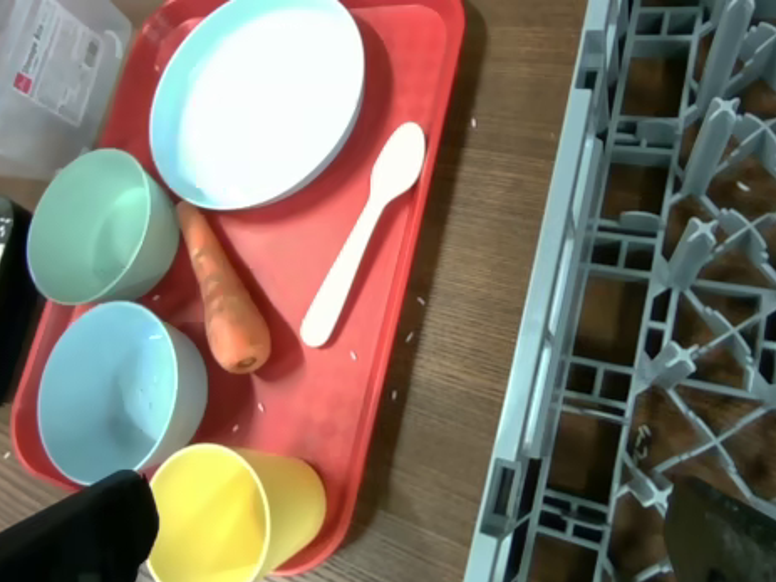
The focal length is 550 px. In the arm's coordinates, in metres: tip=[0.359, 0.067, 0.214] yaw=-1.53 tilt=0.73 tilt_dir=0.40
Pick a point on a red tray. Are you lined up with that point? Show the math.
Red tray: at (436, 101)
Spot straight below the gripper: (500, 465)
Gap right in the image ≈ -0.047 m
Gap up in the image ≈ 0.225 m
Image right, in the arm's axes = (cos(yaw), sin(yaw)) = (cos(-1.53), sin(-1.53)) = (0.041, -0.999)
Image up, in the arm's axes = (-sin(yaw), cos(yaw)) = (0.999, 0.041)
Move = gap right * image right + gap up * image up = -0.047 * (0.041, -0.999) + 0.225 * (0.999, 0.041) = (0.223, 0.056) m
New position = tip + move = (0.359, 0.067) + (0.223, 0.056) = (0.582, 0.123) m
Distance to move = sqrt(0.223^2 + 0.056^2) = 0.230 m
Lined up (within 0.02 m)? 0.230 >= 0.02, so no
